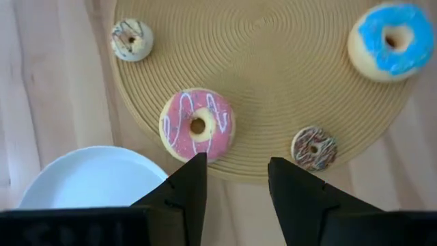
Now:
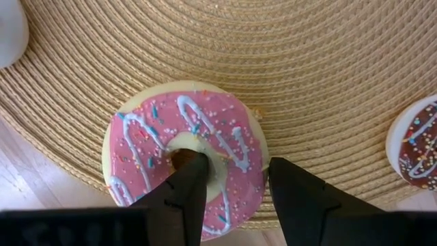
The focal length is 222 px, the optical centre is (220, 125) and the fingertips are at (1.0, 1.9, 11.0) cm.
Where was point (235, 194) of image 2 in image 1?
[215, 141]
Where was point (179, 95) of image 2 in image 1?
[208, 92]
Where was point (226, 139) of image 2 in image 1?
[219, 116]
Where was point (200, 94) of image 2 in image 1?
[216, 95]
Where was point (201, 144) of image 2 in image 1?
[209, 114]
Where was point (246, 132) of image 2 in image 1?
[228, 116]
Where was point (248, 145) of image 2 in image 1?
[227, 122]
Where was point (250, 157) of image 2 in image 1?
[226, 127]
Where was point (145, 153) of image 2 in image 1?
[184, 110]
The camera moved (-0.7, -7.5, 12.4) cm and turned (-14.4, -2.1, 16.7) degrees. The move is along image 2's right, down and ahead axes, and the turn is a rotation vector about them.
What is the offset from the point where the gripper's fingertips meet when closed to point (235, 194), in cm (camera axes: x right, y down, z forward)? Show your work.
Same point in image 1: (215, 141)
Lens distortion: small
Without the rotation = (215, 141) rotated by (14.4, 2.1, -16.7) degrees = (220, 85)
Parallax in y = 85 - 194 = -109 px
Pixels from centre = 85 - 125 = -40 px
Depth = (focal length * move down - pixels from centre * move ahead) / parallax = (222 * (-7.5) - (-40) * 12.4) / (-109) = (-1665 - (-496)) / (-109) = -1169 / (-109) = 10.7 cm
Right of the camera = (x - centre x) * depth / focal length = (235 - 220) * 10.7 / 222 = 0.7 cm
Down from the camera = (y - centre y) * depth / focal length = (194 - 125) * 10.7 / 222 = 3.3 cm
From the fingertips = (right, down, depth) - fingertips = (0.7, 3.3, 10.7) - (1.0, 1.9, 11.0) = (-0.3, 1.4, -0.3) cm
Would the fingertips close on that exact spot? maybe
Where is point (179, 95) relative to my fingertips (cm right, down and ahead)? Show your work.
Same point in image 1: (208, 92)
Lens distortion: small
Without the rotation = (208, 92) rotated by (14.4, 2.1, -16.7) degrees = (197, 37)
Parallax in y = 37 - 95 = -58 px
Pixels from centre = 37 - 125 = -88 px
Depth = (focal length * move down - pixels from centre * move ahead) / parallax = (222 * (-7.5) - (-88) * 12.4) / (-58) = (-1665 - (-1091.2)) / (-58) = -573.8 / (-58) = 9.9 cm
Right of the camera = (x - centre x) * depth / focal length = (179 - 220) * 9.9 / 222 = -1.8 cm
Down from the camera = (y - centre y) * depth / focal length = (95 - 125) * 9.9 / 222 = -1.3 cm
From the fingertips = (right, down, depth) - fingertips = (-1.8, -1.3, 9.9) - (1.0, 1.9, 11.0) = (-2.8, -3.2, -1.1) cm
Would the fingertips close on that exact spot? no
